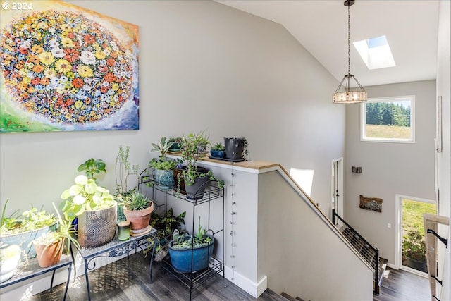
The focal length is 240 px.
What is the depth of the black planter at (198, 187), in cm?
187.7
